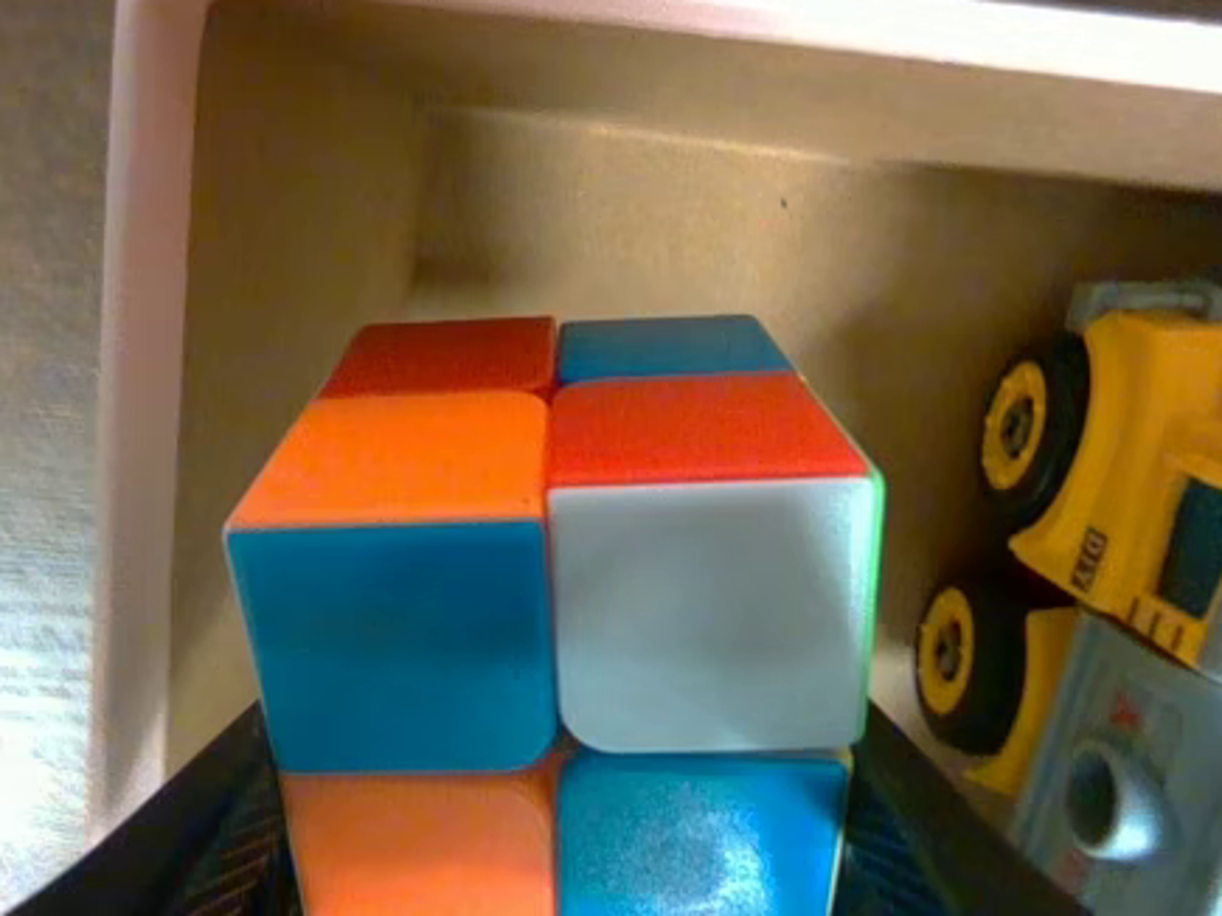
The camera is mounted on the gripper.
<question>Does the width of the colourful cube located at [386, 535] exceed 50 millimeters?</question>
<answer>no</answer>
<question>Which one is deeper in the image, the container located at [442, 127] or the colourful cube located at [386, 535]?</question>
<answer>The container is the farther one.</answer>
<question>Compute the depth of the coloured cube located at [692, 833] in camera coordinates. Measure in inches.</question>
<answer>The coloured cube located at [692, 833] sits about 3.0 inches away.</answer>
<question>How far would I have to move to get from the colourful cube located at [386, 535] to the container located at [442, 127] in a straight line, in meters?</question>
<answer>Around 0.127 meters, point to point.</answer>
